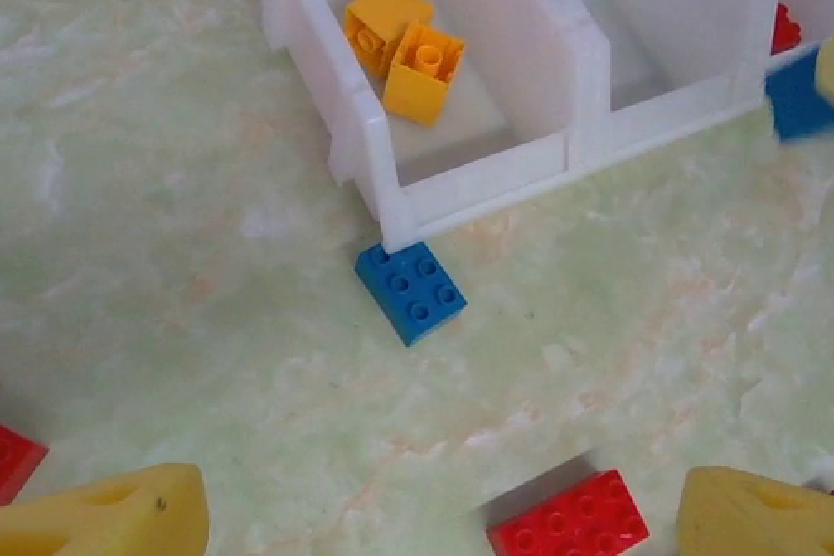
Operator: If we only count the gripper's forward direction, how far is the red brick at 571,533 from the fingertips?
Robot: 12 centimeters
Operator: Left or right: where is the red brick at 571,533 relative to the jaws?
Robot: right
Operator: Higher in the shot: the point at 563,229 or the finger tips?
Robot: the point at 563,229
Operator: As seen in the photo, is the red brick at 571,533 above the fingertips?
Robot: no
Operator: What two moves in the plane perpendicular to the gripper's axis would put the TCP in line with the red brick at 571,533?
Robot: 6 centimeters to the right, 17 centimeters down
